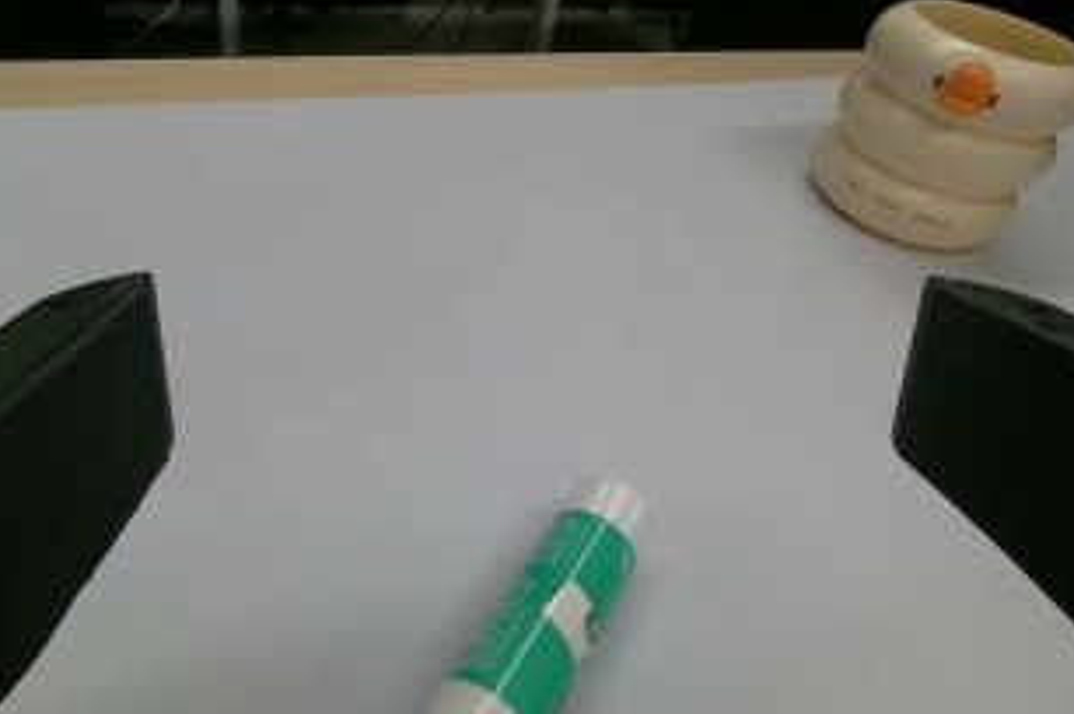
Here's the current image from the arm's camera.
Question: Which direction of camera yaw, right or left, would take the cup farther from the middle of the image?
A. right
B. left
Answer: B

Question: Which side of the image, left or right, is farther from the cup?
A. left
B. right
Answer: A

